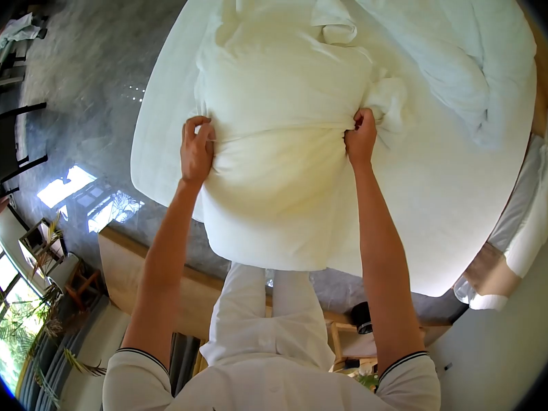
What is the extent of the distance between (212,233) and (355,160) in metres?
0.444

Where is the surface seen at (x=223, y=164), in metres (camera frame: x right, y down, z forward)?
(-0.110, -0.088, 0.442)

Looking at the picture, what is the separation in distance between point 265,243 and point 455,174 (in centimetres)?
74.1

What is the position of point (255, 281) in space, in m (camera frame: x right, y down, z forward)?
(-0.065, 0.275, 0.723)

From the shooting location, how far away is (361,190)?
433mm

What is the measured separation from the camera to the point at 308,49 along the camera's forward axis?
1.120ft

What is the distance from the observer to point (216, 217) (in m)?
0.543

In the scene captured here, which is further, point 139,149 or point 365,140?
point 139,149

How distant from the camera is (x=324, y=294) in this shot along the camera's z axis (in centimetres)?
170.6

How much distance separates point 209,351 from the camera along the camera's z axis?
1.564 ft

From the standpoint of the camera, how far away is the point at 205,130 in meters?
0.428

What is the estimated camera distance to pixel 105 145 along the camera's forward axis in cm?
109.1

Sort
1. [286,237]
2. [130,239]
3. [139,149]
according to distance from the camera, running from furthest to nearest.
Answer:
[130,239]
[139,149]
[286,237]

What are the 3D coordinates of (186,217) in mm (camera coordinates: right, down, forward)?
(-187, 27, 424)

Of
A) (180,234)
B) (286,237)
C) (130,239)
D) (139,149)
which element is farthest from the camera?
(130,239)

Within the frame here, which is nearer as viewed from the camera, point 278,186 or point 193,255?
point 278,186

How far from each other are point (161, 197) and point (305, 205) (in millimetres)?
477

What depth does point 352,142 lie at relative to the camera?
0.449 metres

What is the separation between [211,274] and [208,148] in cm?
135.9

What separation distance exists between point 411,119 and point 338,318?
2025mm

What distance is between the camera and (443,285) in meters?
0.914

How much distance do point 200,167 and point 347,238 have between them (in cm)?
50.7

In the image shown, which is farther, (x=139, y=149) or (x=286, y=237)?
(x=139, y=149)
